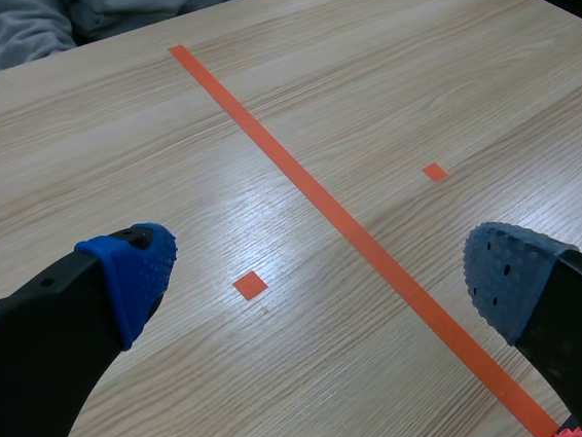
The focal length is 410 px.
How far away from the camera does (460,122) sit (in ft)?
1.48

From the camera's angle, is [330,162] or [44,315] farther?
[330,162]

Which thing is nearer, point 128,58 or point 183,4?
point 128,58

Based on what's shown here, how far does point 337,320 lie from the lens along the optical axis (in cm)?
30.8

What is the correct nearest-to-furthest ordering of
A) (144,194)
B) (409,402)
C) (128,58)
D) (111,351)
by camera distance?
(111,351), (409,402), (144,194), (128,58)

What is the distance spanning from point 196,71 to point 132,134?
122mm

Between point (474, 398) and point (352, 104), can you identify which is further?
point (352, 104)

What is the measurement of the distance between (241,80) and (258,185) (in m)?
0.16

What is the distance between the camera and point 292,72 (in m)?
0.49

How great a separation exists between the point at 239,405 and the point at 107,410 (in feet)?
0.29

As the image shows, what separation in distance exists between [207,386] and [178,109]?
0.29 metres

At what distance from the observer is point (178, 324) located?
0.30 m

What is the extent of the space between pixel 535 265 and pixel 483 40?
0.57m

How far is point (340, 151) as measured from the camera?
0.41m

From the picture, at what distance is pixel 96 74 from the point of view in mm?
467

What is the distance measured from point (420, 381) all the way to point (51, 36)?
0.65 m

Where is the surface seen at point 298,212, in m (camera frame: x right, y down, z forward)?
(0.007, -0.006, 0.366)

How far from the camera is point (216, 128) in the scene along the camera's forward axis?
0.42 metres

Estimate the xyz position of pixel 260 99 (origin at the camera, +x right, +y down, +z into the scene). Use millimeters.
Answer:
(-34, -134, 456)

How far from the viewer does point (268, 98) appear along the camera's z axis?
0.46 m

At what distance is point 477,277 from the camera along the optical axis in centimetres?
10.6

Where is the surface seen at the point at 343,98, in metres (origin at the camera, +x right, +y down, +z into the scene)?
(0.061, -0.138, 0.465)

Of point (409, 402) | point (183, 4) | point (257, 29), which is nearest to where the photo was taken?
point (409, 402)
